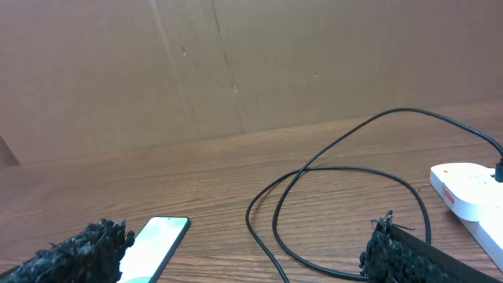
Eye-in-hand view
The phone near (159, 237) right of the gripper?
No

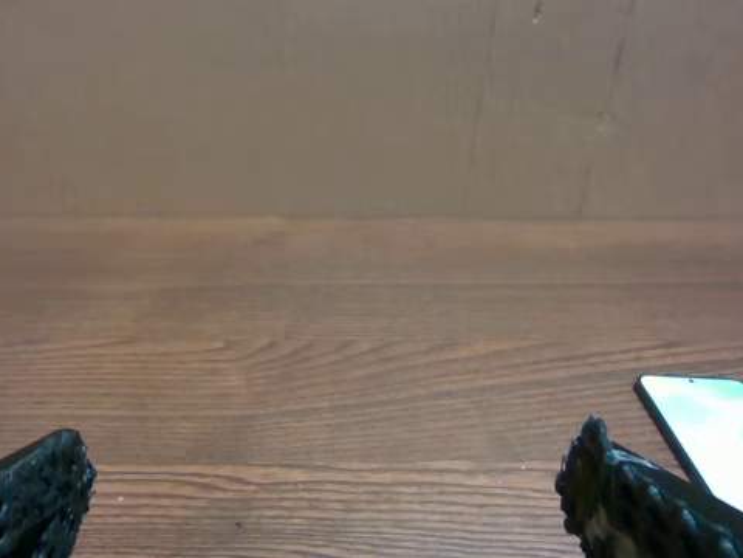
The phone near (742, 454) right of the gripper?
Yes

